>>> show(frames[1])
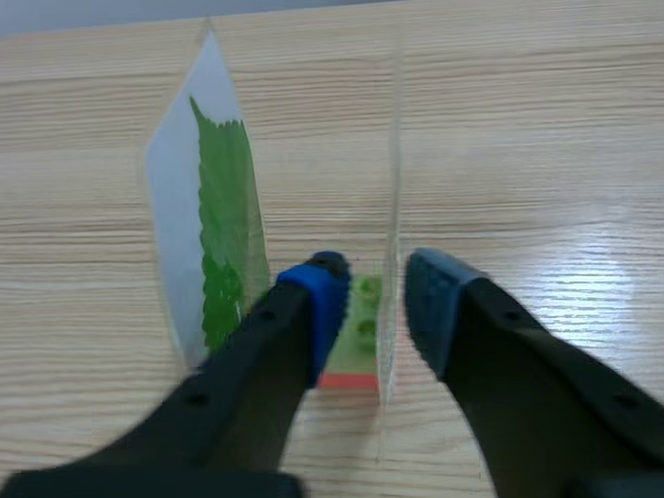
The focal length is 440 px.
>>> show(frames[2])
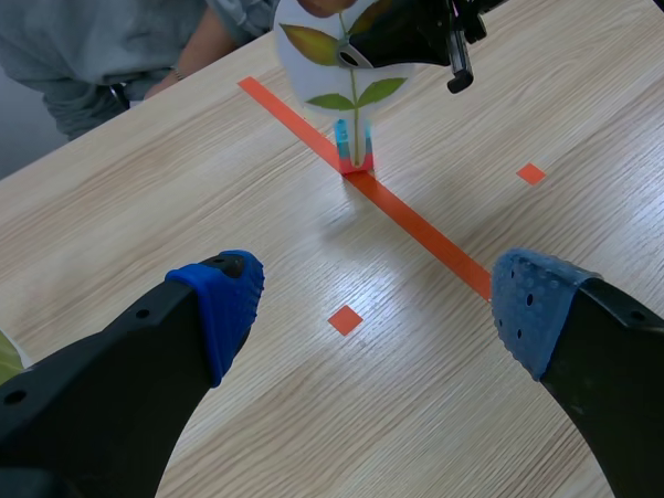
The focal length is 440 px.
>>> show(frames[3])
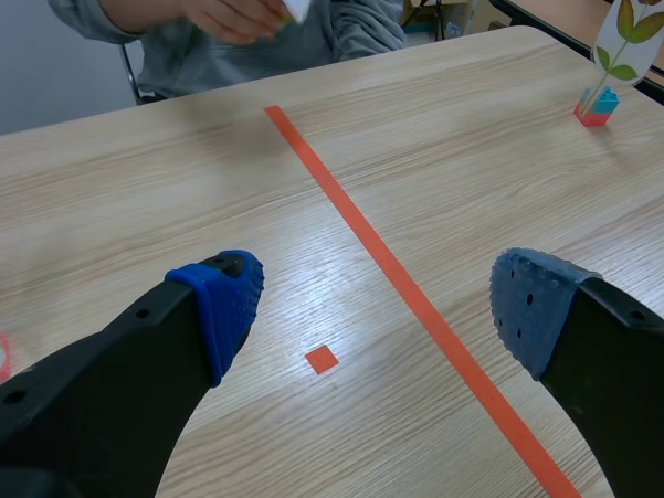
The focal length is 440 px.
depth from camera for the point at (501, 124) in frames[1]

24.8 centimetres

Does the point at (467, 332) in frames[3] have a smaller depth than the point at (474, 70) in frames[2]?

yes

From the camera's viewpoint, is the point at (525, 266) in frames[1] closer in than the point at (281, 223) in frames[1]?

yes

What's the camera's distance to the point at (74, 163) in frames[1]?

28.0 centimetres

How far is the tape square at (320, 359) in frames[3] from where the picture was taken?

34.7 centimetres

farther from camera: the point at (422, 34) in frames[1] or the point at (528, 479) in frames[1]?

the point at (422, 34) in frames[1]

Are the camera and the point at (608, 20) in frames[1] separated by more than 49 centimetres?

no

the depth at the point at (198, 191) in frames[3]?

45.2 centimetres

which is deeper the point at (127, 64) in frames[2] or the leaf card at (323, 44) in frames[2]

the point at (127, 64) in frames[2]

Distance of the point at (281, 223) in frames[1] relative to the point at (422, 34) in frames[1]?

18.4 centimetres

